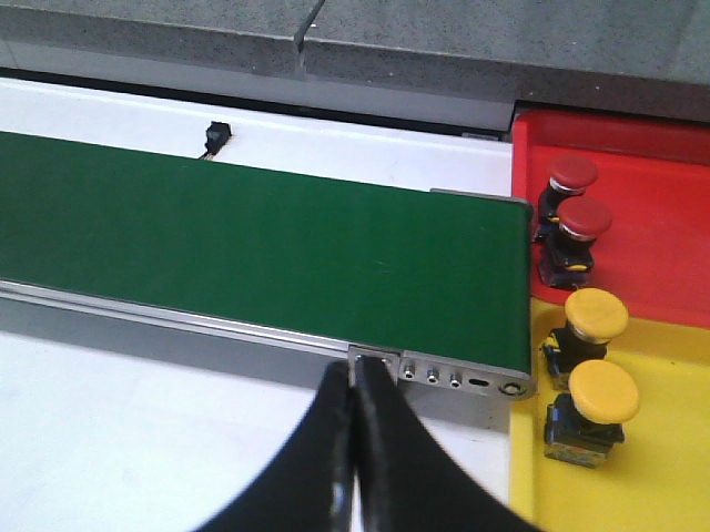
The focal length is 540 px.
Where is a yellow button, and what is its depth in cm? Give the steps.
Pixel: (605, 392)
Edges: (572, 394), (637, 388)
Apparent size = sqrt((637 - 572)**2 + (394 - 388)**2) = 65 px
Physical size ~ 3.5 cm
Depth = focal length * physical size / apparent size = 540 * 3.5 / 65 = 29.1 cm
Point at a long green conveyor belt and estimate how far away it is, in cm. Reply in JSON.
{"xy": [403, 270], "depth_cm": 37.5}
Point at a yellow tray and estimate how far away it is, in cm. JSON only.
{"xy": [651, 487], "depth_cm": 34.0}
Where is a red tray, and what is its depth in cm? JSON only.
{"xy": [651, 259], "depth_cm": 46.5}
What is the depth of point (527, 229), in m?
0.40
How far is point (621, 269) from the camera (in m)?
0.46
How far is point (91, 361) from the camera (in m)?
0.41
